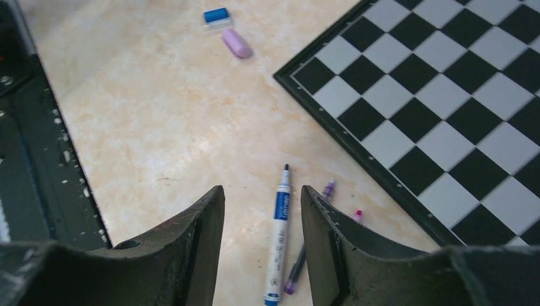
Do I correct left or right to get aligned with the pink highlighter near (239, 47)?

Left.

To get my fingers lined up with the blue marker near (274, 272), which way and how far do I move sideways?

Right 0.8 cm.

Range to the pink highlighter near (239, 47)?

~33.3 cm.

